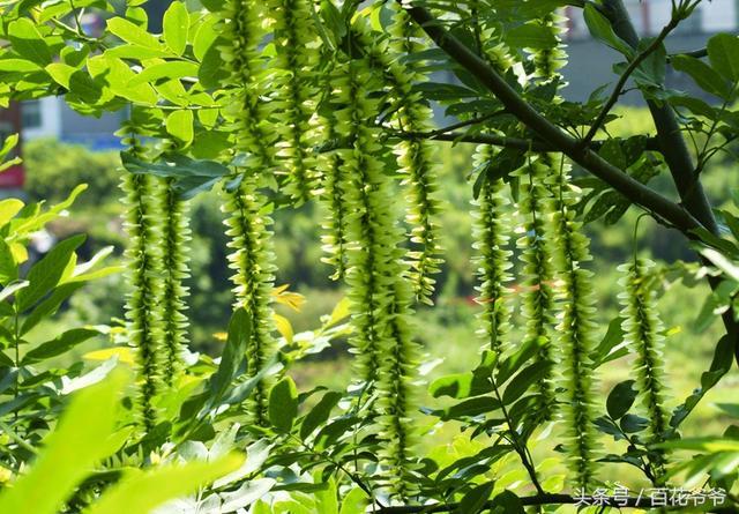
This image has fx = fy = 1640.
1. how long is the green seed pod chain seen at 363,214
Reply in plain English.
Tip to tip, the green seed pod chain seen at 363,214 measures about 0.26 m.
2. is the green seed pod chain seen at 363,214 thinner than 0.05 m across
Yep.
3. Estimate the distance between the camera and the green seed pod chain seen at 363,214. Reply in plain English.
Seen from the camera, the green seed pod chain seen at 363,214 lies at a depth of 1.31 m.
